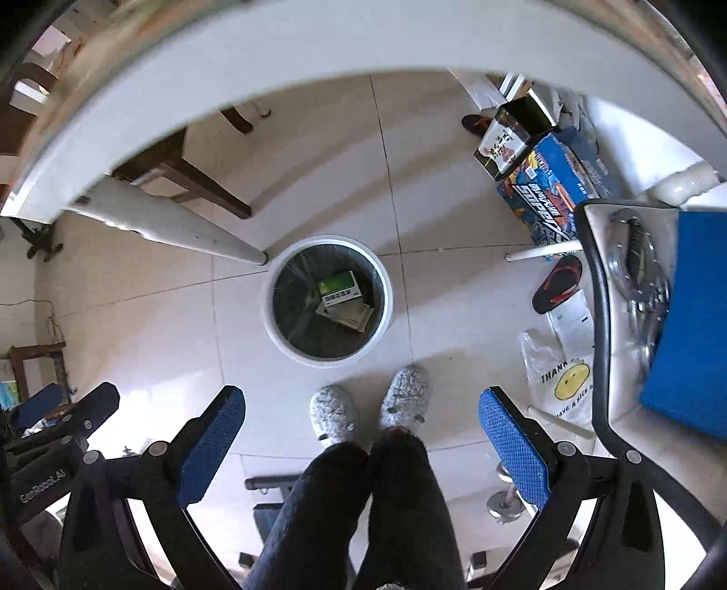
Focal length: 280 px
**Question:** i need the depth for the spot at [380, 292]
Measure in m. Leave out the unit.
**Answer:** 0.555

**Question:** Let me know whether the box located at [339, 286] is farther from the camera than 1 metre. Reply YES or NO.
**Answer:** NO

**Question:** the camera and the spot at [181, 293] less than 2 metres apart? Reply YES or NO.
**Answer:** YES

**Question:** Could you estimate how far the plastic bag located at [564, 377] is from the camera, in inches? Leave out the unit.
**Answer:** 24.9

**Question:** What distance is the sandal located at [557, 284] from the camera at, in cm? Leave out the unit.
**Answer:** 71.8

